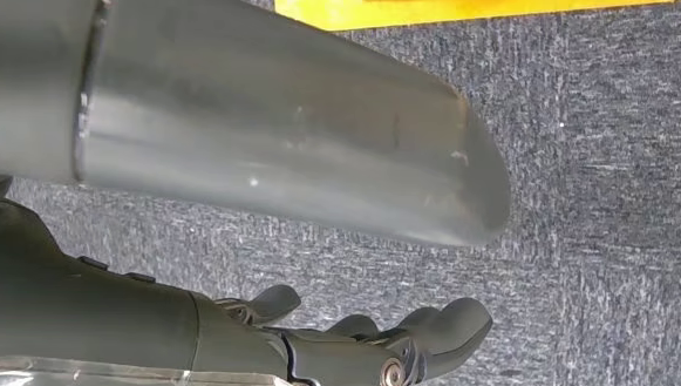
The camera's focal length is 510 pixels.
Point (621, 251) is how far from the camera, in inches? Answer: 23.3
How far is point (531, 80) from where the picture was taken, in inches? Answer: 23.6
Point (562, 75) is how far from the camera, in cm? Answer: 58.3
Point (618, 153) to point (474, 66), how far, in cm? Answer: 19.8
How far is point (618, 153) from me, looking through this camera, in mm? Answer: 572
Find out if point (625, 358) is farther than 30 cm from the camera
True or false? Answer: True
